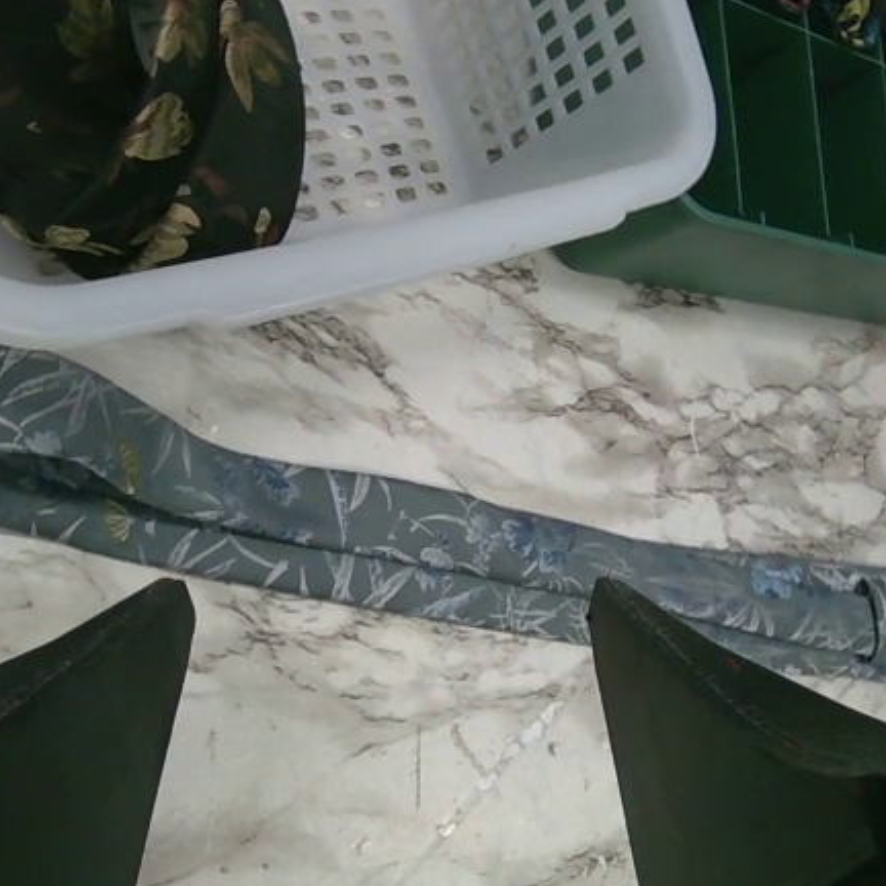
When adding a border on one side to centre the green plastic compartment tray seen at (819, 210), which side gets the border, right or left?
Answer: right
If the robot grabbed at the view's centre and missed the fabric seen at (126, 128), which way should the next attempt move, right or left?
Answer: left
